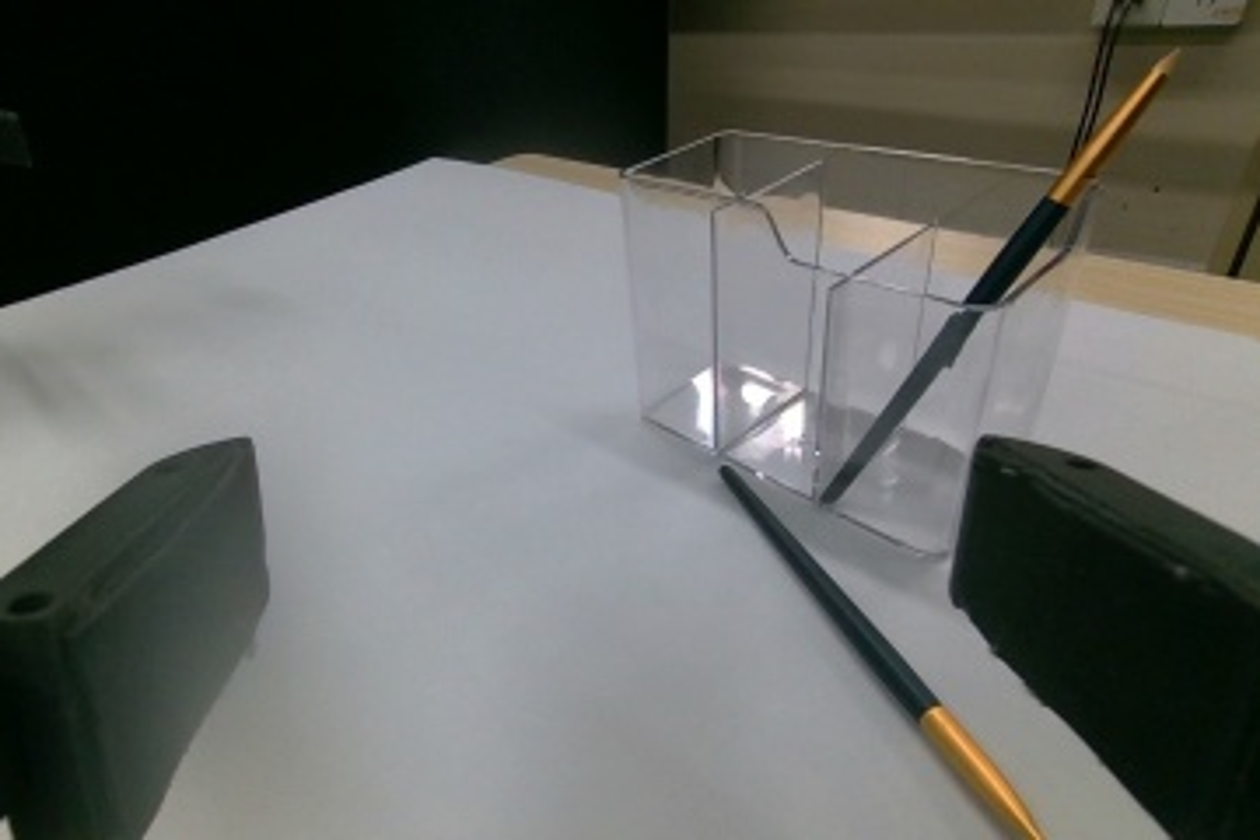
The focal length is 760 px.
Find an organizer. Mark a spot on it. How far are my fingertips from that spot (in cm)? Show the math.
Where the fingertips would meet: pixel (598, 462), depth ≈ 11.2 cm
Organizer: pixel (897, 225), depth ≈ 24.8 cm
Forward = object depth - fingertip depth = 24.8 - 11.2 = 13.6 cm
Right of the fingertips ≈ 10.9 cm
Down from the fingertips ≈ -6.9 cm
Straight-line distance = √(forward² + right² + down²) = √(13.6² + 10.9² + (-6.9)²) = 18.7 cm
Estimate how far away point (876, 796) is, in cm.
17.2
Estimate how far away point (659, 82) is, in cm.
139.8
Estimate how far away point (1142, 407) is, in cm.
27.1
